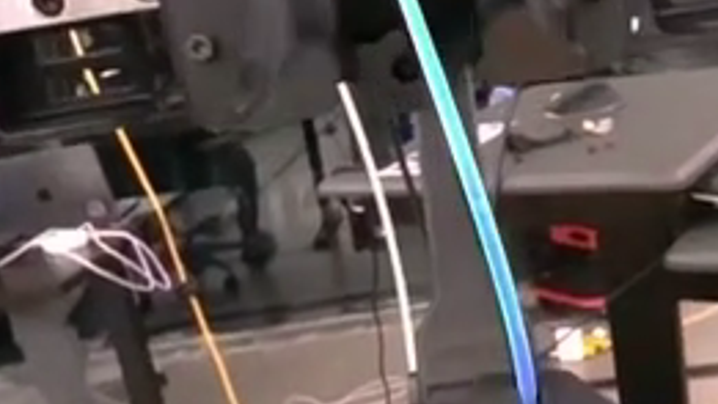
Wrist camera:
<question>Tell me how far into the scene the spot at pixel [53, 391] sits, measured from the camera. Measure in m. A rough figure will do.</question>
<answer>2.52 m</answer>
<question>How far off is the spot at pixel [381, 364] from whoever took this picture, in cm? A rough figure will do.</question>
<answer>288 cm</answer>
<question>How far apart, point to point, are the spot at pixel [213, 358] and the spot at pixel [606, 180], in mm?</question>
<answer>2491 mm</answer>
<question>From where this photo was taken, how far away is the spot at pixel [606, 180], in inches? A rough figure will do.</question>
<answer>34 in</answer>
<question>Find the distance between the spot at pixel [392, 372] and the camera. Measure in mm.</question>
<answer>2810 mm</answer>
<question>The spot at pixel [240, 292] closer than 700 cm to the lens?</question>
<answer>yes</answer>
